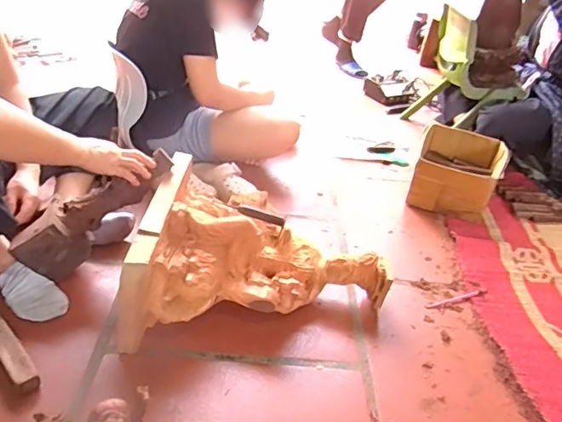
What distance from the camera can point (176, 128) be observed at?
1478 millimetres

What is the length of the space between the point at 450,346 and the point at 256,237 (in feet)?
1.515

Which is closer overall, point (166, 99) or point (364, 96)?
point (166, 99)

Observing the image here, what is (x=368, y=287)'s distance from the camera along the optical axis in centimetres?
105.8

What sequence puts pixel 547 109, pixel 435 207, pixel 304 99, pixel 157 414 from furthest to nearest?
1. pixel 304 99
2. pixel 547 109
3. pixel 435 207
4. pixel 157 414

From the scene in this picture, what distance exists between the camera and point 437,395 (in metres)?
0.918

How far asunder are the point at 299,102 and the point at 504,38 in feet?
2.500

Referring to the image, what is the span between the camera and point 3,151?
76.1cm

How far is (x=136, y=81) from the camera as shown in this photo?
1.410m

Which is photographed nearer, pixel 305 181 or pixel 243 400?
pixel 243 400

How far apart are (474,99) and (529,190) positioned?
362 millimetres

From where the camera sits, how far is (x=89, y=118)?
4.132ft

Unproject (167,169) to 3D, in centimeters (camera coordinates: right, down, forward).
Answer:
(-24.3, -8.8, 104.6)

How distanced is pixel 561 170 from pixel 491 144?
345 millimetres

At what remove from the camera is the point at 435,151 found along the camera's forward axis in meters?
1.655

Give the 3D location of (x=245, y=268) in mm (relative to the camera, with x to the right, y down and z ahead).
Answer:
(-72, 116, 989)

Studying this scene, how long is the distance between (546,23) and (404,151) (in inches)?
26.05

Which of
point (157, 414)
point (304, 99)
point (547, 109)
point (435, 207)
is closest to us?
point (157, 414)

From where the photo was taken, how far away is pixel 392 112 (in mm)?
2069

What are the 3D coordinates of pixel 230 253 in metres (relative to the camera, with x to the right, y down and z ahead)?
(-0.102, 0.085, 0.979)

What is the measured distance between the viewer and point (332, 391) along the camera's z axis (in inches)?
35.52

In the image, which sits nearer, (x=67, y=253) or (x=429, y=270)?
(x=67, y=253)

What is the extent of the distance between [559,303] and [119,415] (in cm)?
102.5
